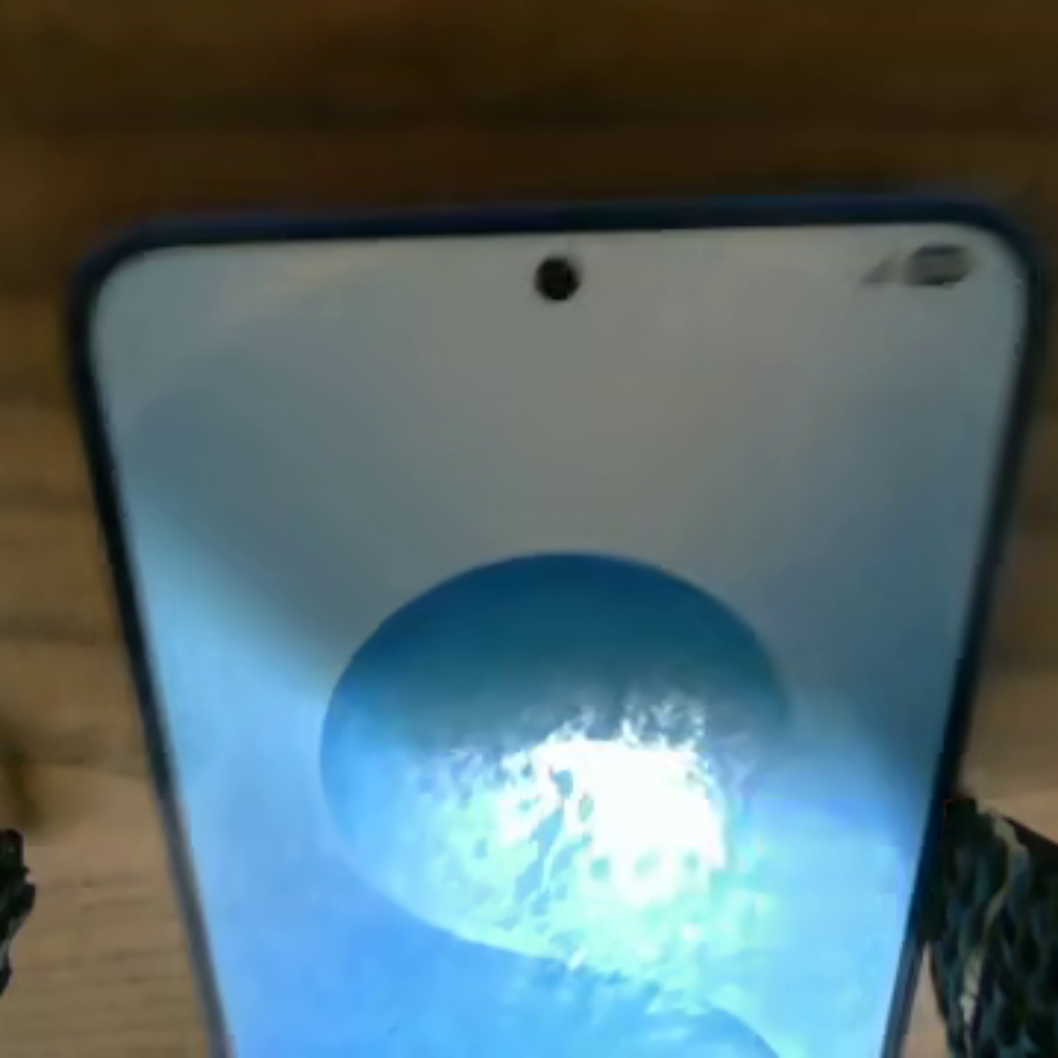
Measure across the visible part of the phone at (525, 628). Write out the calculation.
Physical span ≈ 8.0 cm
Edges: (127, 628), (977, 628)
Span in pixels = 977 - 127 = 850 px
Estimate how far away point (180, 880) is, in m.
0.10
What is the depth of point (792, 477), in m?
0.08
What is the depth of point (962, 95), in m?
0.07
